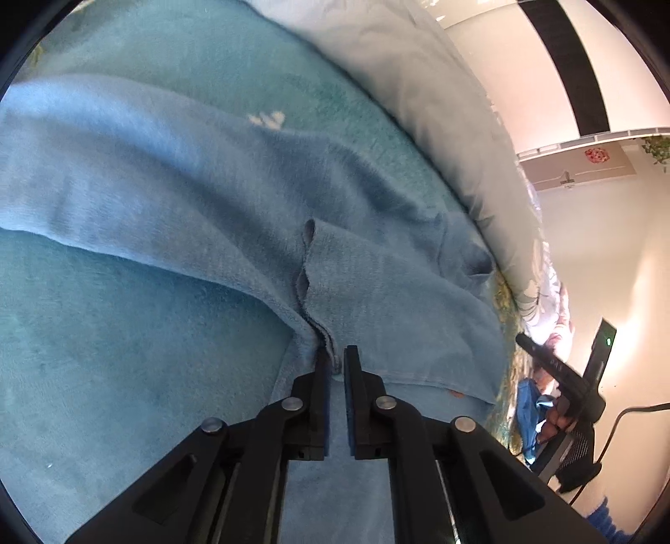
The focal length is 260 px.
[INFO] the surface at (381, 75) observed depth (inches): 8
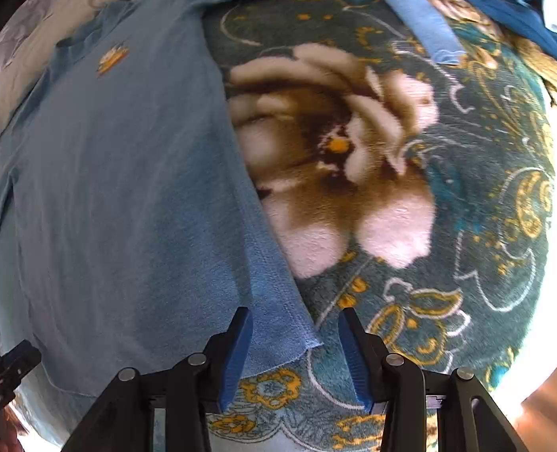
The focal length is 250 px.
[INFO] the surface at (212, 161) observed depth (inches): 6
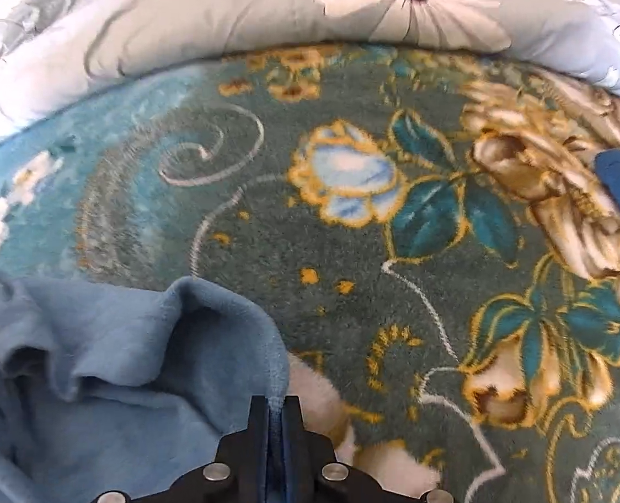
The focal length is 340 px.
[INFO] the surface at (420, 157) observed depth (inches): 9
